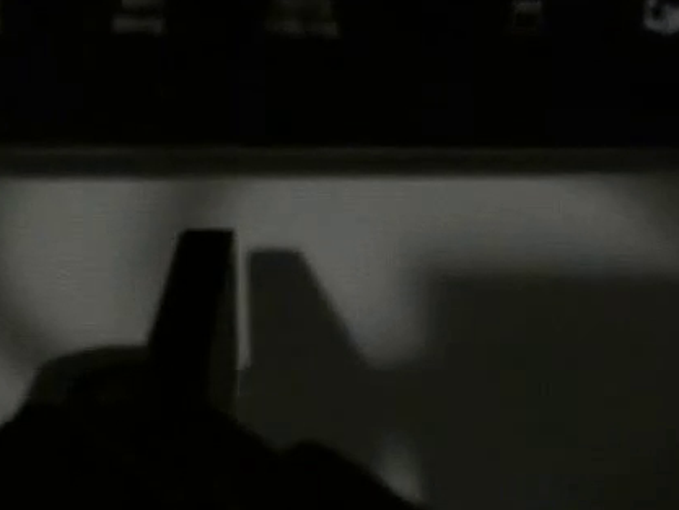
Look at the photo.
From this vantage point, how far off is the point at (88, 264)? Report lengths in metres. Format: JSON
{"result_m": 0.172}
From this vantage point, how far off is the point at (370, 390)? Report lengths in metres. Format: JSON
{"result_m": 0.188}
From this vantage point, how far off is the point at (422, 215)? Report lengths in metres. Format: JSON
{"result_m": 0.177}
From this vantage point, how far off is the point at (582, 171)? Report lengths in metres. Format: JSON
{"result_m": 0.178}
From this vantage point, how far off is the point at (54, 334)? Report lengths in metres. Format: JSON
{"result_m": 0.176}
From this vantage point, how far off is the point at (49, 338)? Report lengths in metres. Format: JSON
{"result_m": 0.176}
